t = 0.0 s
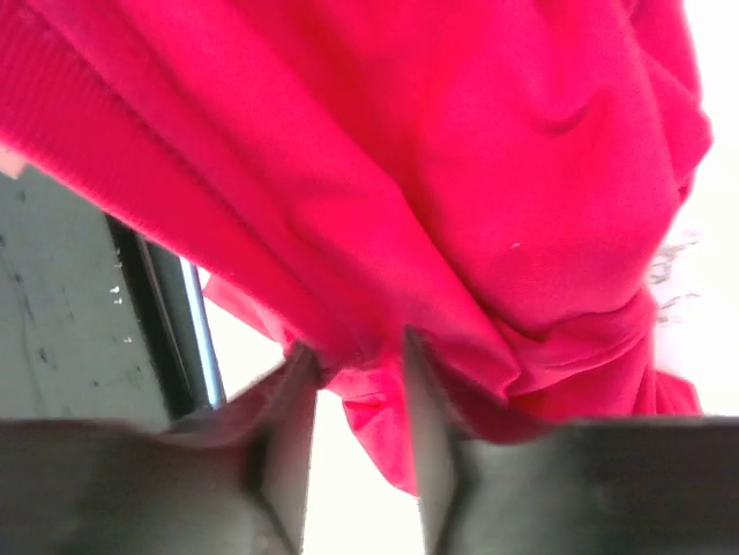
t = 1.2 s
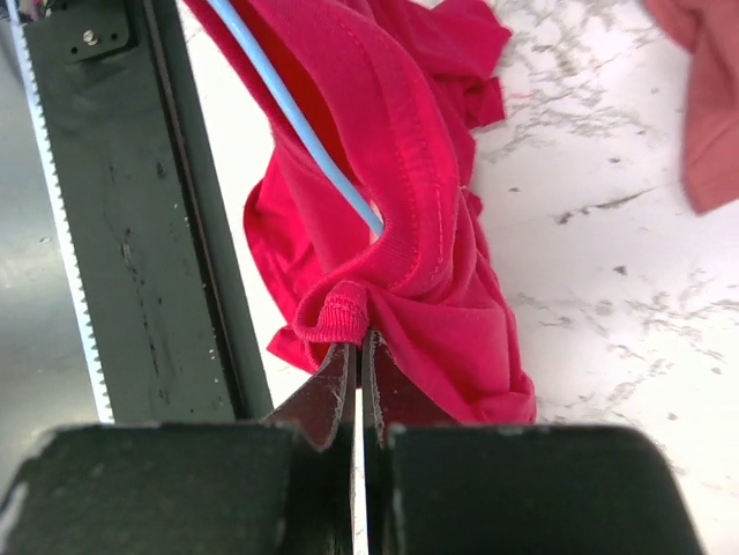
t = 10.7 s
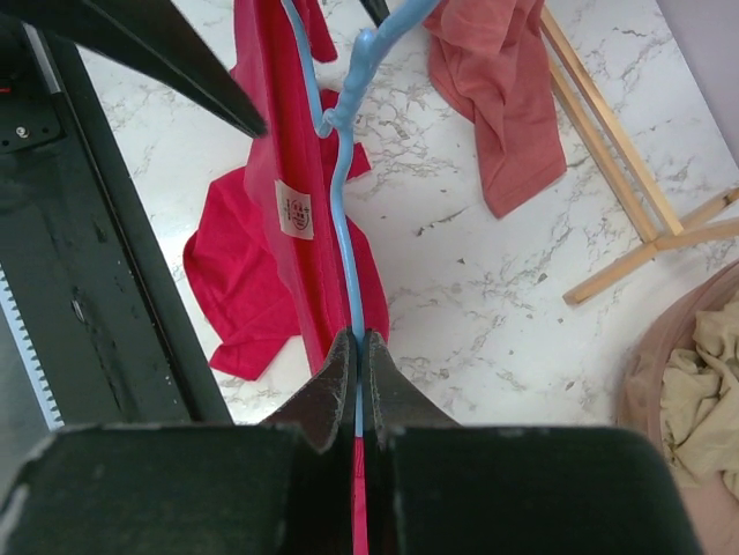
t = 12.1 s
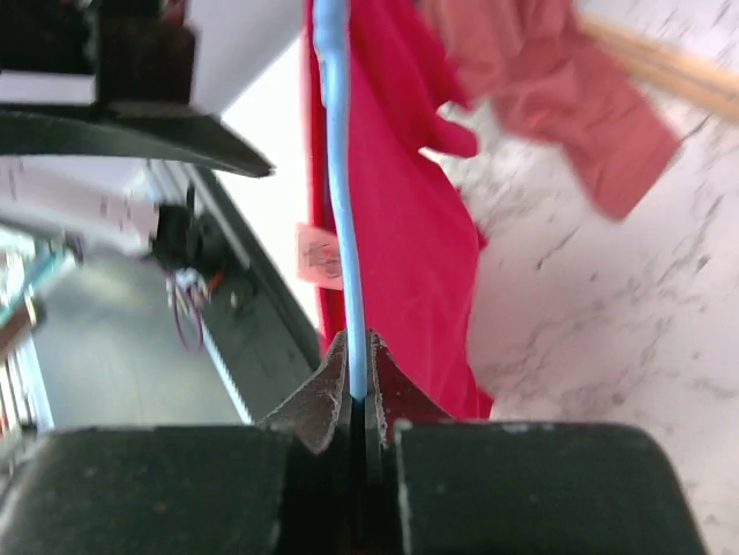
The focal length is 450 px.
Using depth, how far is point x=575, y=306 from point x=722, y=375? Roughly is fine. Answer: 14 centimetres
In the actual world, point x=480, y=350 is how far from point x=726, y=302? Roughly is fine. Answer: 25 centimetres
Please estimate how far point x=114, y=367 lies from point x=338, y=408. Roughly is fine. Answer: 81 centimetres
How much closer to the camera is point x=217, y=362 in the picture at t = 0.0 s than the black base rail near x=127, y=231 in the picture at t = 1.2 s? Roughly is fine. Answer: 18 centimetres
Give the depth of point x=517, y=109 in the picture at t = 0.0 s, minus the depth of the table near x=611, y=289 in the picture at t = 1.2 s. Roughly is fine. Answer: -24 centimetres
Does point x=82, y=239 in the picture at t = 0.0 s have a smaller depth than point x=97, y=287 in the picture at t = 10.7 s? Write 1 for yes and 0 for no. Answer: 1
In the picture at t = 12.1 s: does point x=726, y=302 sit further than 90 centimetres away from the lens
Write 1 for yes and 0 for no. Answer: 0
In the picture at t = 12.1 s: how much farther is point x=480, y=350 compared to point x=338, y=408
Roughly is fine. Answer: 44 centimetres
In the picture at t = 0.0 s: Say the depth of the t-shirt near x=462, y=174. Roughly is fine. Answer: 12 centimetres
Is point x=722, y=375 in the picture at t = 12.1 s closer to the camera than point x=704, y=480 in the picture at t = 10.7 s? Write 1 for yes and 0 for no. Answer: 1
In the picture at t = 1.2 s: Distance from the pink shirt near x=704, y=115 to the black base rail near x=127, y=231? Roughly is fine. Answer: 48 centimetres
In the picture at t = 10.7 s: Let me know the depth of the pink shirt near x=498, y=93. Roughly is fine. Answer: 52 centimetres
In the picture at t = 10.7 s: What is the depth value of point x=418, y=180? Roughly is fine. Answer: 53 centimetres
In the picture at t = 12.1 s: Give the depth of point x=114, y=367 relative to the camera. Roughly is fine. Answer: 76 centimetres
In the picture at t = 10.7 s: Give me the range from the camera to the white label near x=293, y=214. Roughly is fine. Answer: 21 centimetres
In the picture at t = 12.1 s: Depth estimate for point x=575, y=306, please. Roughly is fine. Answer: 50 centimetres
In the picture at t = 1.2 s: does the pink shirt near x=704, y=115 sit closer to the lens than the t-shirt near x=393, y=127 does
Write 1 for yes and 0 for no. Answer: 0
